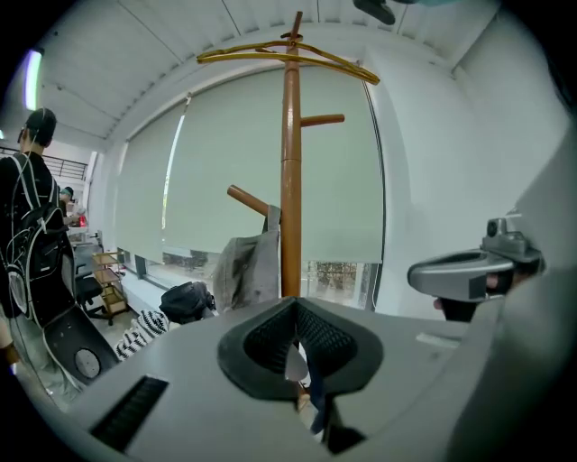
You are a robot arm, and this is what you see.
The grey garment at pixel [248, 270] is it farther from camera than the pole at pixel [290, 181]?
A) Yes
B) No
-> B
The surface at [390, 261] is it farther from camera than the surface at [285, 149]?
A) No
B) Yes
-> B
The surface at [315, 112] is it farther from camera than the surface at [397, 280]?
A) Yes
B) No
-> A
Calculate the distance from the grey garment at pixel [248, 270] to the pole at pixel [290, 181].
A) 13.1 cm
B) 27.1 cm
-> A
I want to know how far the surface at [208, 309] is from the surface at [285, 149].
A) 182.0 cm
B) 110.4 cm
-> B
